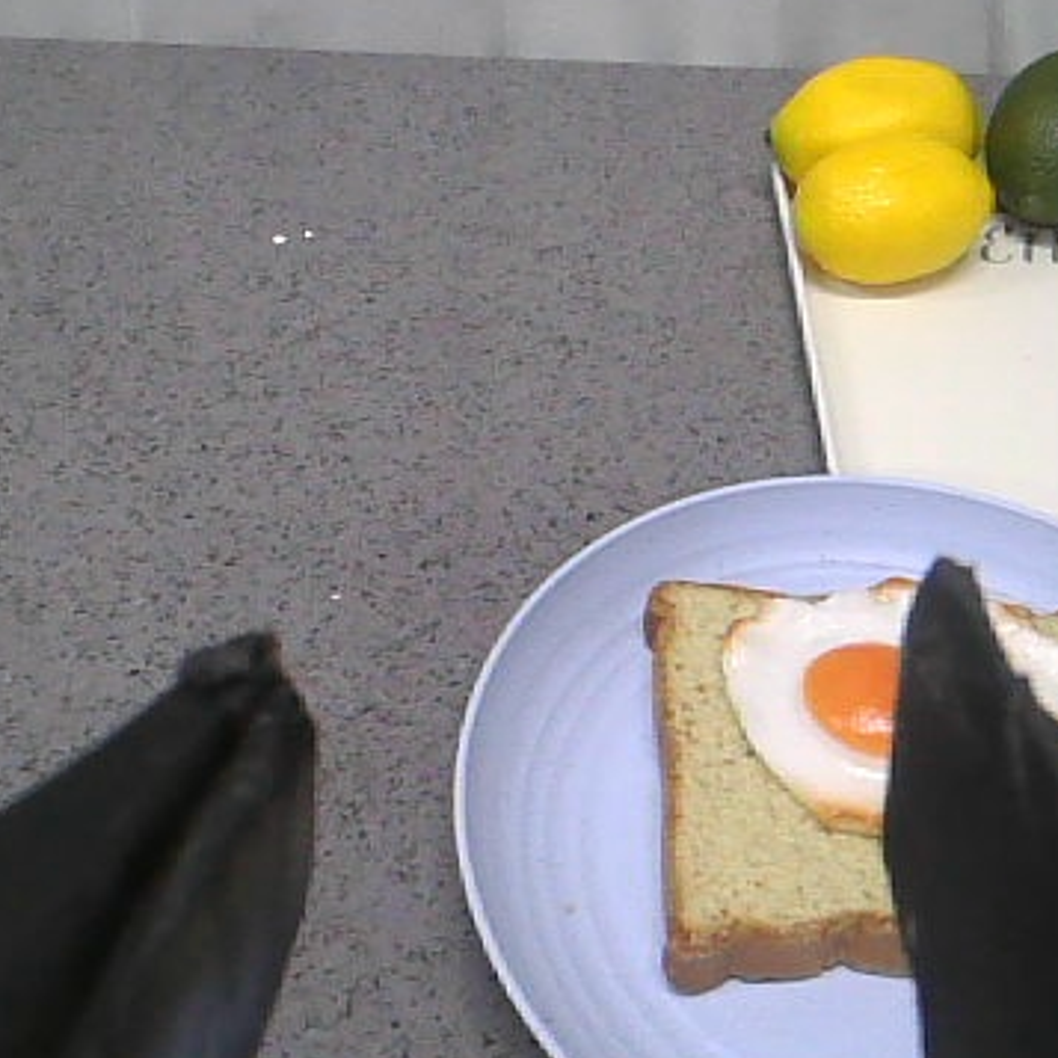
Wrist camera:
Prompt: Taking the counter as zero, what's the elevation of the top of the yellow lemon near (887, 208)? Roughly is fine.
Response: 2 inches

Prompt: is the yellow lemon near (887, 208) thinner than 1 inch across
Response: no

